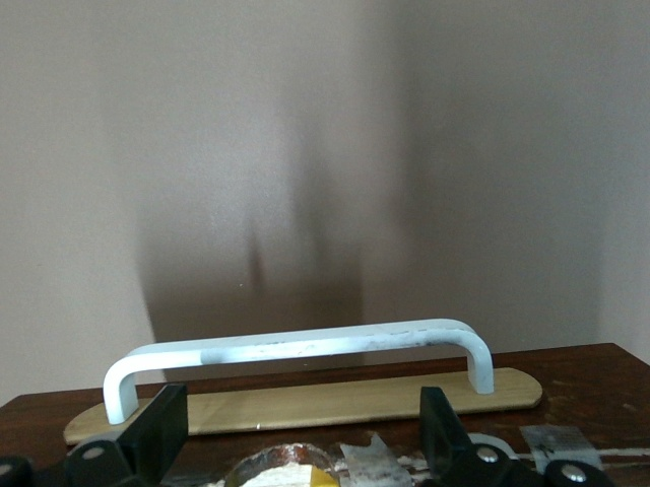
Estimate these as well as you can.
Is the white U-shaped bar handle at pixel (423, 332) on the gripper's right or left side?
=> Right
